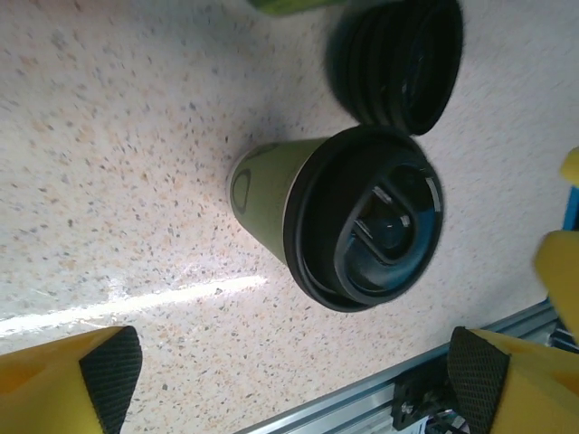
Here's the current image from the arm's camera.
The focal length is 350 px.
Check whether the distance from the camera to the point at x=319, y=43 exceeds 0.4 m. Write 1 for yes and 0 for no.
0
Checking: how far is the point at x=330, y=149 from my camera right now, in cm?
14.4 cm
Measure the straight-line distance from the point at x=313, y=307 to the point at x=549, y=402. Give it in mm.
249 mm
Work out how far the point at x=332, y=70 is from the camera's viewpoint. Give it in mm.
263 mm
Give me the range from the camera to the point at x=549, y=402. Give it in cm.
6.1 cm
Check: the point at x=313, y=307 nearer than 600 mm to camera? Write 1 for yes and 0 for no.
1
